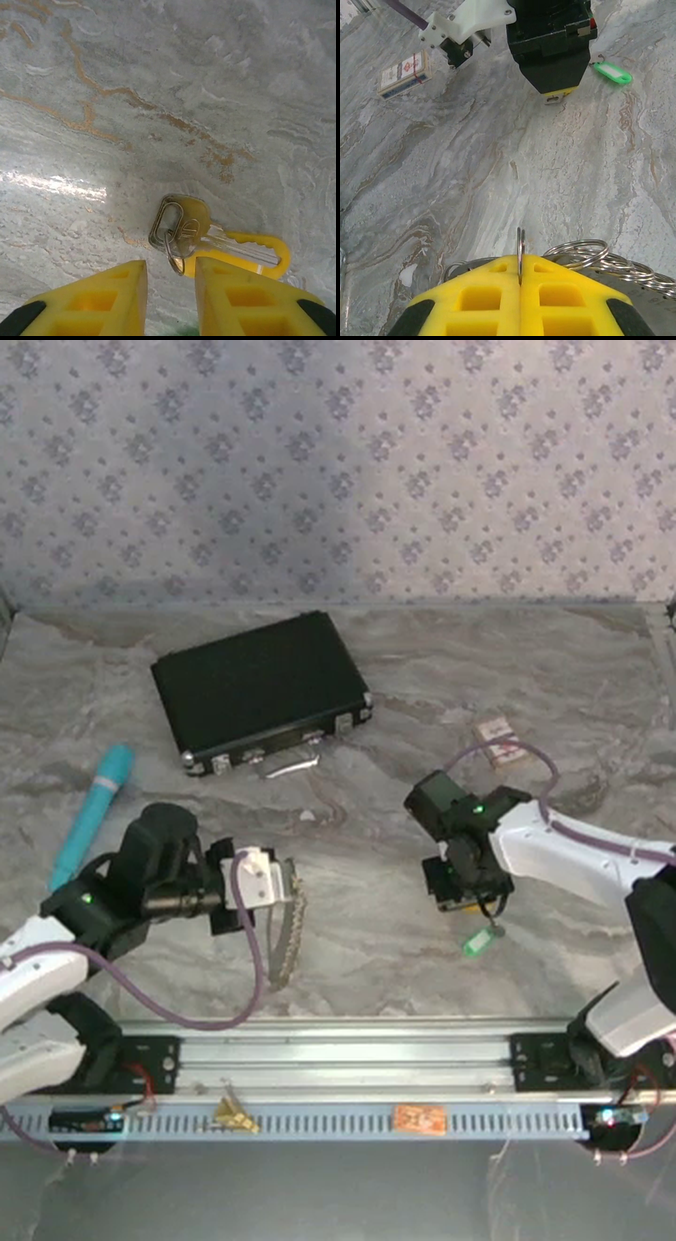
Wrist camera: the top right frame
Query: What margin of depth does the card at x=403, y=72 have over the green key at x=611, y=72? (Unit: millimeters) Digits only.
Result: 138
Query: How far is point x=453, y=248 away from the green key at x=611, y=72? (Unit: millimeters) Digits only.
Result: 247
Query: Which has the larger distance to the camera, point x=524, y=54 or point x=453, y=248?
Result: point x=453, y=248
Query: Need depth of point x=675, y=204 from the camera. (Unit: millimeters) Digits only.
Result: 215
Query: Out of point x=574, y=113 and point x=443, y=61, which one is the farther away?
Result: point x=443, y=61
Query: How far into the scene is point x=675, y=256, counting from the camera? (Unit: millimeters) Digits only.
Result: 197
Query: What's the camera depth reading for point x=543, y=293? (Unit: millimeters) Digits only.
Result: 71
